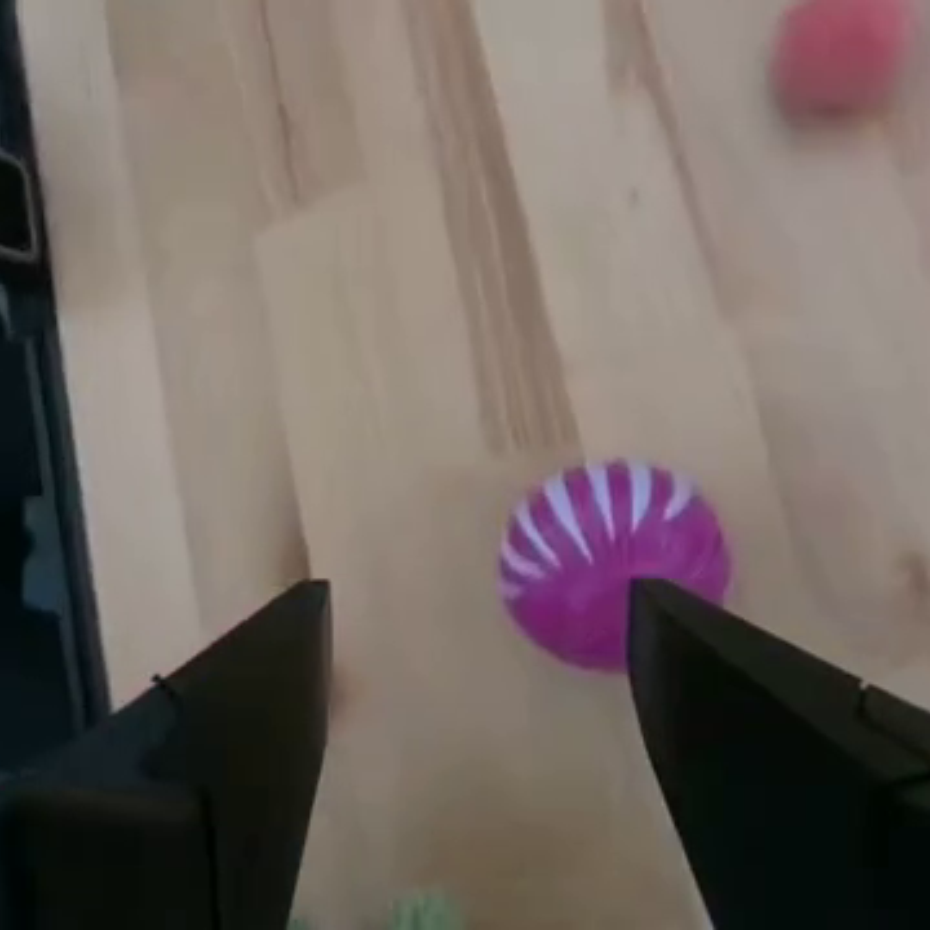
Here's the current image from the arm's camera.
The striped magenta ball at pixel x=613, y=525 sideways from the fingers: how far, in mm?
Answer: right 38 mm
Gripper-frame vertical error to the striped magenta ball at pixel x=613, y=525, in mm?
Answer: down 21 mm
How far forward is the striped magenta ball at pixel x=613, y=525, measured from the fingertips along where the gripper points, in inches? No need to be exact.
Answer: 3 in
